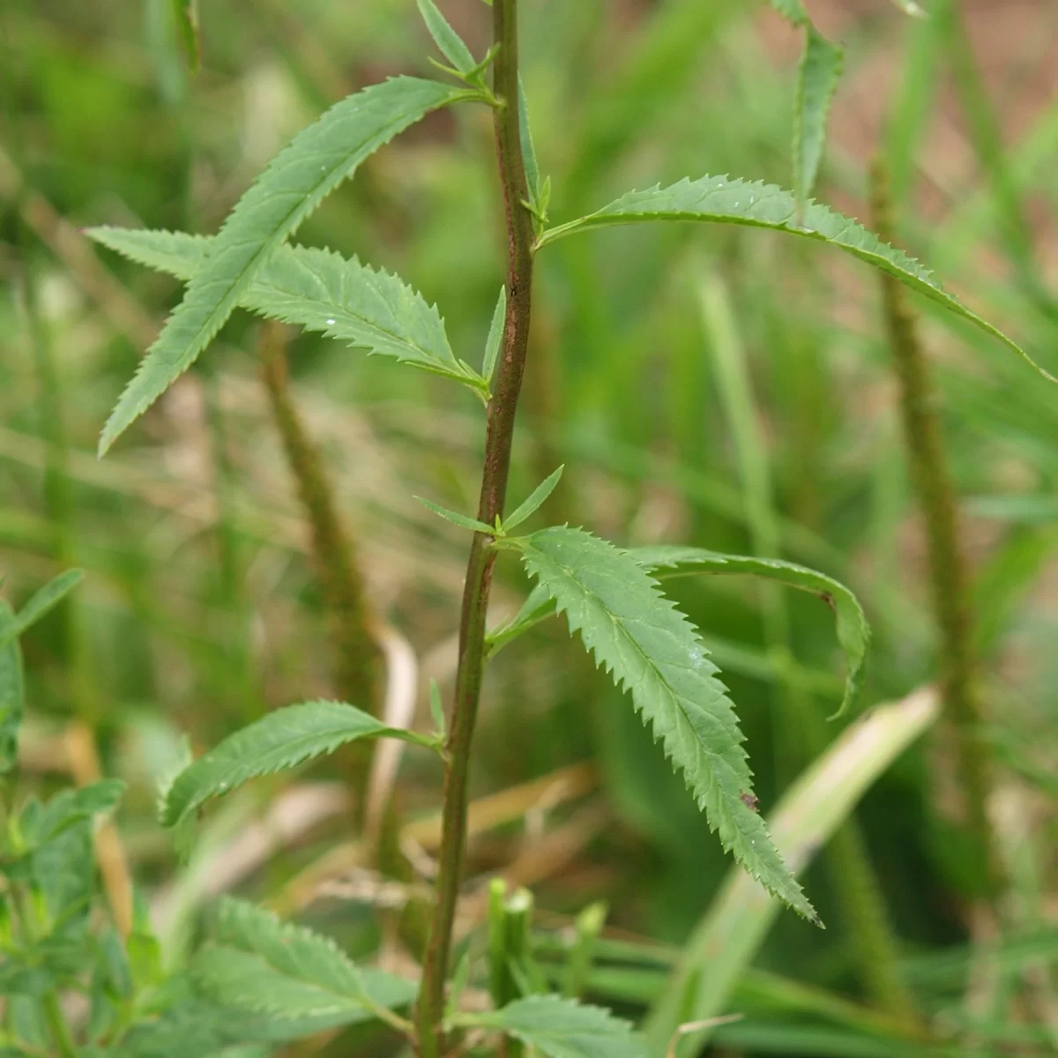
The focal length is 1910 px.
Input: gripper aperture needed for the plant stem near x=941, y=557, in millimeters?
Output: about 6 millimeters
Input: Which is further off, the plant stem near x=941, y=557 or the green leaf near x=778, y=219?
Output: the plant stem
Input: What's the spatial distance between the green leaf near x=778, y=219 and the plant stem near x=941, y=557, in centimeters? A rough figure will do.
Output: about 16 centimeters
